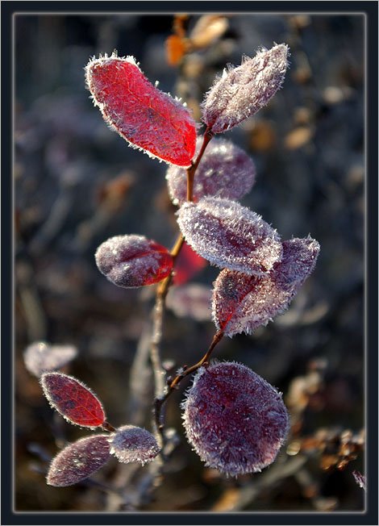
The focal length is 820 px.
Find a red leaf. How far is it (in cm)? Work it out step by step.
Pixel: (141, 110)
Endpoints: (89, 61), (191, 157)
Span in the image = √((191 − 89)² + (157 − 61)²) = 140 px
Physical span ≈ 2.5 cm
Depth = focal length × physical span ÷ span in the image = 820 × 2.5 ÷ 140 = 14.6 cm
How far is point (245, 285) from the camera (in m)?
0.145
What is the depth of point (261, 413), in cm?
14.4
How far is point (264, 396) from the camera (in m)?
0.144
